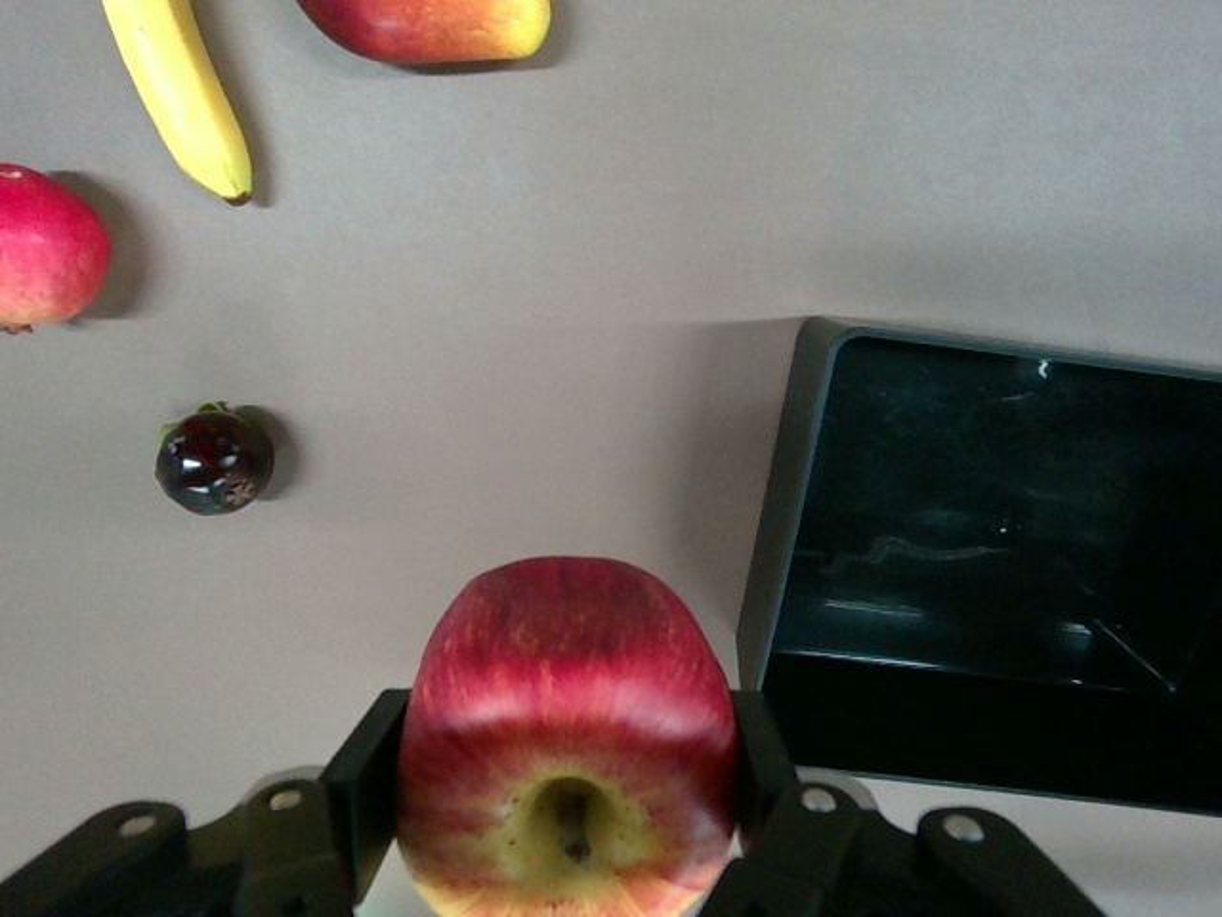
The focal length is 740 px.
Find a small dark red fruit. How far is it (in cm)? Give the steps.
Position in the image: (212, 459)
Edges: (189, 417), (240, 507)
Size in the image = sqrt((240 - 189)^2 + (507 - 417)^2) = 103 px
Real size ≈ 5.7 cm
Depth = focal length * real size / size in the image = 740 * 5.7 / 103 = 41.0 cm
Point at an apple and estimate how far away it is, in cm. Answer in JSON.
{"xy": [568, 747], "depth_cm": 12.3}
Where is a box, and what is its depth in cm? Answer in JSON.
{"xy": [776, 572], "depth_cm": 38.1}
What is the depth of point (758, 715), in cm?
14.4
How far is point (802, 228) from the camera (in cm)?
40.5
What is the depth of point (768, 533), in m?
0.421
